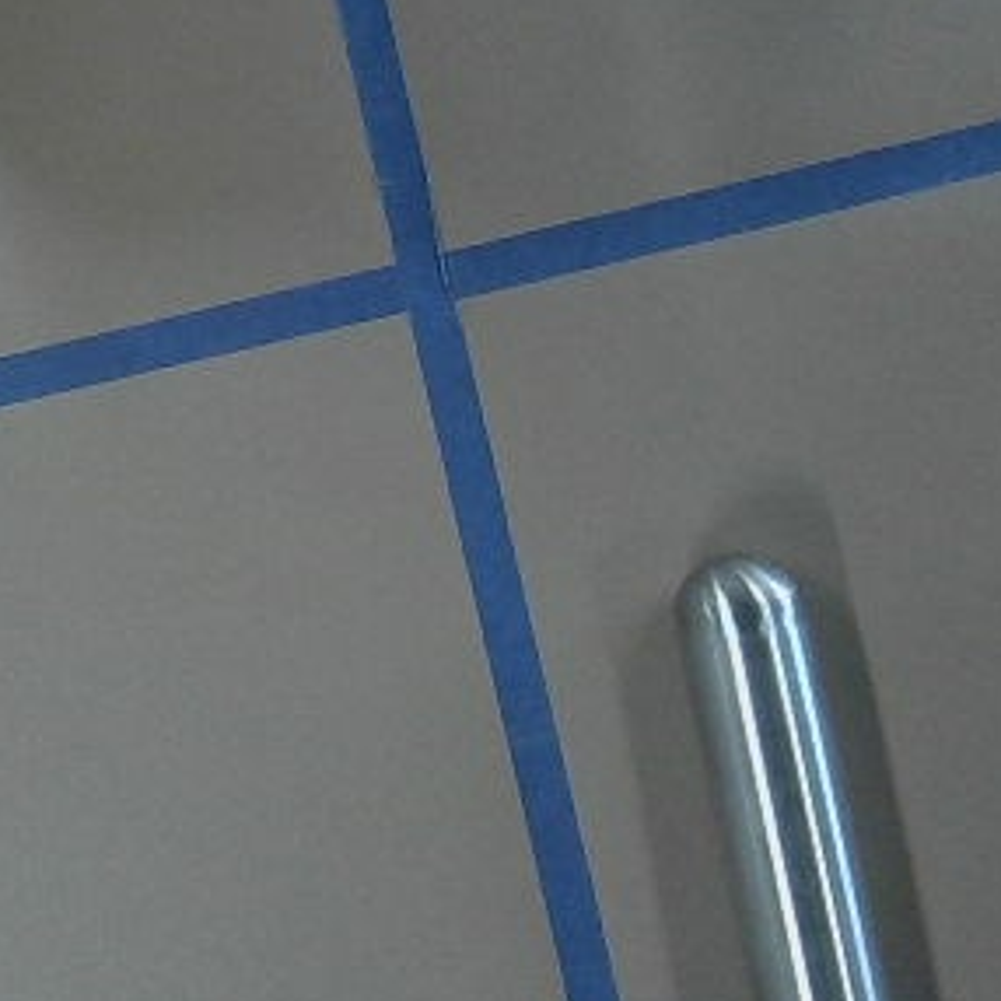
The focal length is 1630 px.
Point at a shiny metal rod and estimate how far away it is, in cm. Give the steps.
Location: (757, 666)
Endpoints: (747, 905), (863, 881)
Apparent size = √((863 - 747)² + (905 - 881)²) = 118 px
Physical size ≈ 2.2 cm
Distance = focal length · physical size / apparent size = 1630 · 2.2 / 118 = 30.4 cm
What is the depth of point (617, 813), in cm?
31.7
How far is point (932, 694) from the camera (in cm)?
31.1
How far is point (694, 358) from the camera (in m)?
0.316
